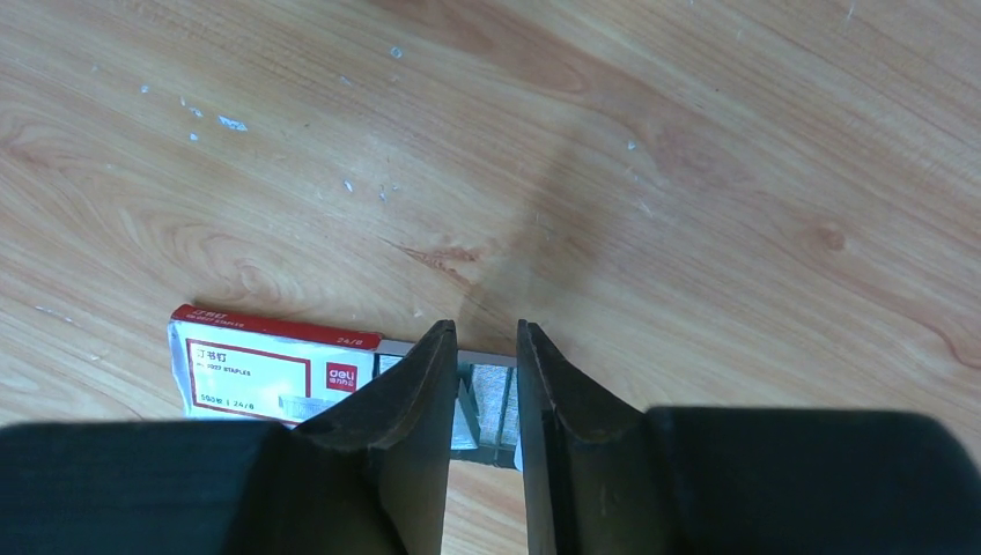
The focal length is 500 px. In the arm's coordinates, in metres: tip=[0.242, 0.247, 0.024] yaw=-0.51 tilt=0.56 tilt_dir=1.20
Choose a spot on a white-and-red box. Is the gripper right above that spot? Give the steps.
White-and-red box: pixel (271, 369)
Where the gripper would land: (470, 319)
Offset right in the picture ≈ -0.064 m
Offset up in the picture ≈ -0.015 m
Picture right, in the arm's axes = (cos(yaw), sin(yaw)) = (cos(-0.51), sin(-0.51)) = (0.873, -0.488)
Picture up, in the arm's axes = (-sin(yaw), cos(yaw)) = (0.488, 0.873)
Move = offset right · picture right + offset up · picture up = -0.064 · (0.873, -0.488) + (-0.015) · (0.488, 0.873) = (-0.063, 0.018) m
Goal = tip + move = (0.242, 0.247) + (-0.063, 0.018) = (0.179, 0.265) m
Distance to move = √((-0.063)² + 0.018²) = 0.066 m
Lined up (within 0.02 m)? 0.066 ≥ 0.02, so no
